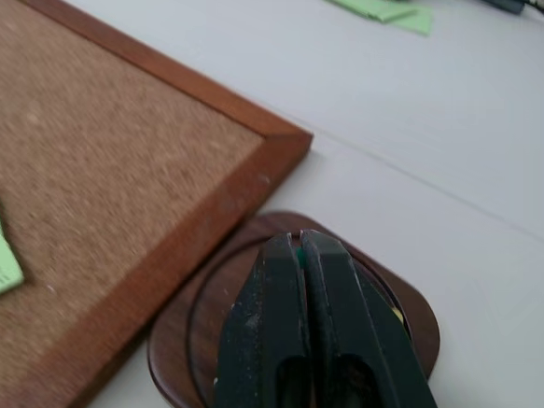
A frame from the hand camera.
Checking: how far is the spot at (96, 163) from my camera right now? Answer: 16.2 centimeters
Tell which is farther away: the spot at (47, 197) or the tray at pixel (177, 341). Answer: the spot at (47, 197)
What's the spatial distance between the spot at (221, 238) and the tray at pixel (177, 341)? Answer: 4.2 centimeters
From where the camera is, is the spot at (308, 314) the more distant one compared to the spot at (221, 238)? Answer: no
